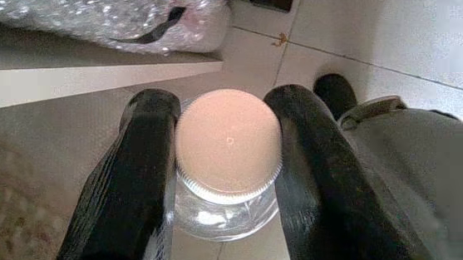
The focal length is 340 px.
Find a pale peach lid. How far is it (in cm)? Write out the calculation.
Position in the image: (227, 135)
Endpoints: (228, 90), (228, 203)
Span in pixels = 203 − 90 = 113 px
Physical span ≈ 2.8 cm
Depth = focal length × physical span ÷ span in pixels = 340 × 2.8 ÷ 113 = 8.4 cm
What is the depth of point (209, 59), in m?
0.603
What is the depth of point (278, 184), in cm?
9.0
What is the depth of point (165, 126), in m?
0.084
